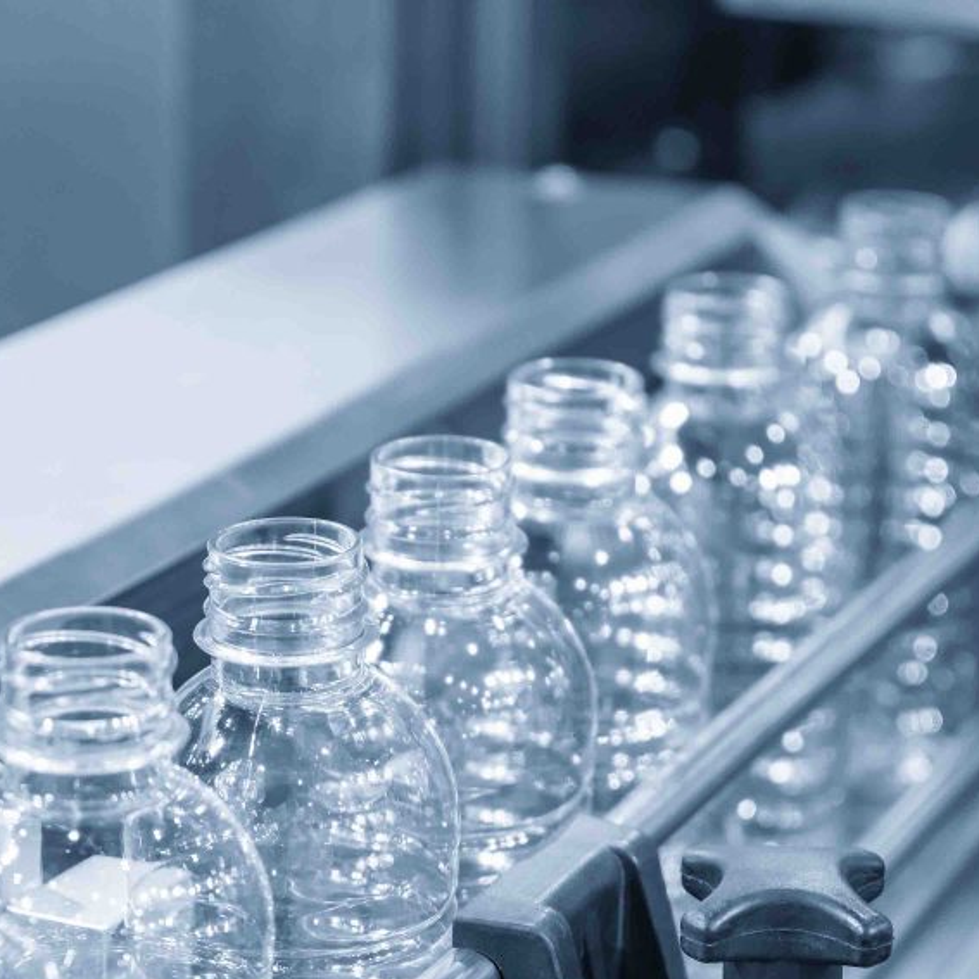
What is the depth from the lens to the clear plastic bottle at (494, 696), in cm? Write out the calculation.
Opposite edges: (404, 437), (543, 842)
Real span across the line of sight ≈ 8.3 cm
Span in pixels = √((543 − 404)² + (842 − 437)²) = 428 px
Focal length ≈ 4810 px
Distance from the camera = focal length × real span / span in pixels = 4810 × 8.3 / 428 = 93.3 cm
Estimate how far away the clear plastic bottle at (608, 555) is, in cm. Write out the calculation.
Opposite edges: (543, 358), (662, 768)
Real span across the line of sight ≈ 8.8 cm
Span in pixels = √((662 − 543)² + (768 − 358)²) = 427 px
Distance from the camera = focal length × real span / span in pixels = 4810 × 8.8 / 427 = 99.1 cm
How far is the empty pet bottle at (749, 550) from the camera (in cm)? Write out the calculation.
Opposite edges: (717, 272), (813, 840)
Real span across the line of sight ≈ 13.0 cm
Span in pixels = √((813 − 717)² + (840 − 272)²) = 576 px
Distance from the camera = focal length × real span / span in pixels = 4810 × 13.0 / 576 = 108.6 cm
